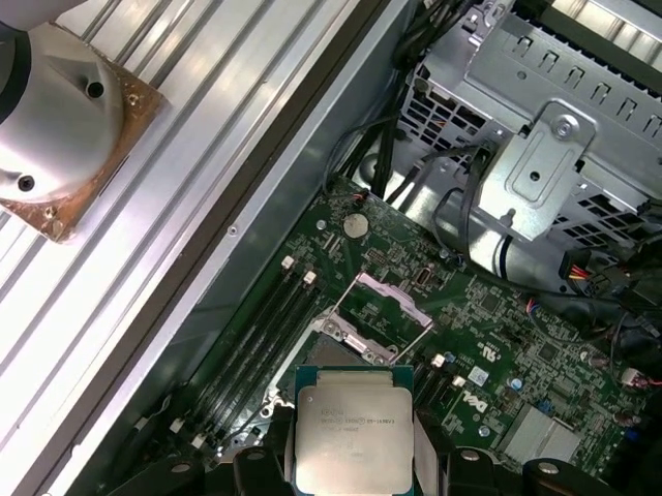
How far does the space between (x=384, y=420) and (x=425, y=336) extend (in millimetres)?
185

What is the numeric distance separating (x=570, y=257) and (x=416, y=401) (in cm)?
15.4

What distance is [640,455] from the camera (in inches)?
12.14

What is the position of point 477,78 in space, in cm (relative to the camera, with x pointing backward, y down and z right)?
(-25.6, -11.0, 9.2)

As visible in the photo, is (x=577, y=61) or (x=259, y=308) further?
(x=259, y=308)

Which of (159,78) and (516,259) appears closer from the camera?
(516,259)

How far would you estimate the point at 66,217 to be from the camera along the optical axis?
343 mm

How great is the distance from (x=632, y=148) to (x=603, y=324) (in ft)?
0.469

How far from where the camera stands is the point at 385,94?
13.36 inches

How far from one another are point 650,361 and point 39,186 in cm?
50.2

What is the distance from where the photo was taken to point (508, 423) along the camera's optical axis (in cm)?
31.4

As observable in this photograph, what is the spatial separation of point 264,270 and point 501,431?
0.731ft

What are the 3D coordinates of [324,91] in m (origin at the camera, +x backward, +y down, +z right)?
(-0.186, -0.073, -0.003)

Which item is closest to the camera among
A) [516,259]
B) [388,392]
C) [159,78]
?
[388,392]

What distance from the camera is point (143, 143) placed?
360 millimetres

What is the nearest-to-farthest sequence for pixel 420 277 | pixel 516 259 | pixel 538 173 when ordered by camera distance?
pixel 538 173 < pixel 420 277 < pixel 516 259

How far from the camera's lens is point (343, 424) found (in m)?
0.144

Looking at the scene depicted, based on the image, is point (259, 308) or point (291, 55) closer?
point (259, 308)

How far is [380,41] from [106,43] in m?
0.303

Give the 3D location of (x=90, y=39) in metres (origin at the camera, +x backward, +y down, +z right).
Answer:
(-0.370, -0.195, -0.220)

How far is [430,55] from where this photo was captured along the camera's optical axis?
0.260m

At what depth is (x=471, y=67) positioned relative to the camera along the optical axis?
257 mm

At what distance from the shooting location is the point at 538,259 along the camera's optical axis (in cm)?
33.8
